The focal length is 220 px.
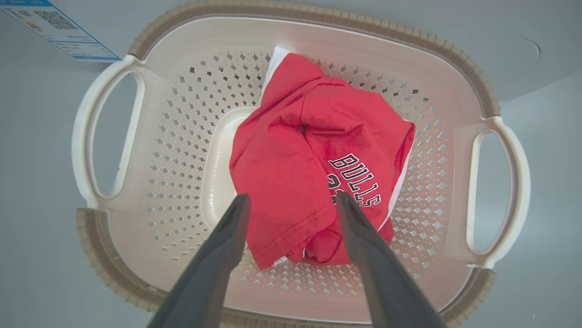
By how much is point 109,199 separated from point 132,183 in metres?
0.02

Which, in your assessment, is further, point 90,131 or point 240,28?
point 240,28

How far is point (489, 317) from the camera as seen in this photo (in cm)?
36.3

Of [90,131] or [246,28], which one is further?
[246,28]

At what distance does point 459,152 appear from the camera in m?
0.18

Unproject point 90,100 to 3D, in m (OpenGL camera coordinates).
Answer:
(-0.120, 0.044, -0.127)

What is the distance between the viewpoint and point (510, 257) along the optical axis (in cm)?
37.6

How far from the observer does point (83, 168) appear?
12.6 centimetres

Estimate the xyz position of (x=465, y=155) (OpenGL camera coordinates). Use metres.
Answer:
(0.143, 0.017, -0.177)

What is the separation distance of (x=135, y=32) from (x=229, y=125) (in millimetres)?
131

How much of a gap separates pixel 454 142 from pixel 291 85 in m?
0.15

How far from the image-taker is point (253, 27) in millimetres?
176

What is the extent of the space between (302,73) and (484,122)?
146 millimetres

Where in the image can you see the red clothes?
[308,151]

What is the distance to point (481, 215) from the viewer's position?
353 mm

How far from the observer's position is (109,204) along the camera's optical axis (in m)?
0.15

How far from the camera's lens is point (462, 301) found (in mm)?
144

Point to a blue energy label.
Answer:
[58,23]

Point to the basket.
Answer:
[182,137]
